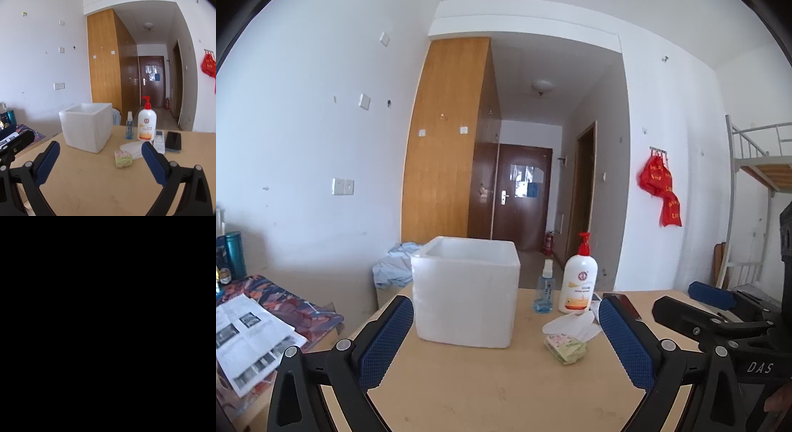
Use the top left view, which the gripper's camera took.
more distant: the small green-and-pink soft packet seen at 124,159 or the pale wooden bench seen at 100,184 = small green-and-pink soft packet
range to the red-pump lotion bottle seen at 146,122 (cm) = 40.8
estimated 3D distance, the open white foam box seen at 86,127 to the spot at pixel 97,148 (cm) = 9.4
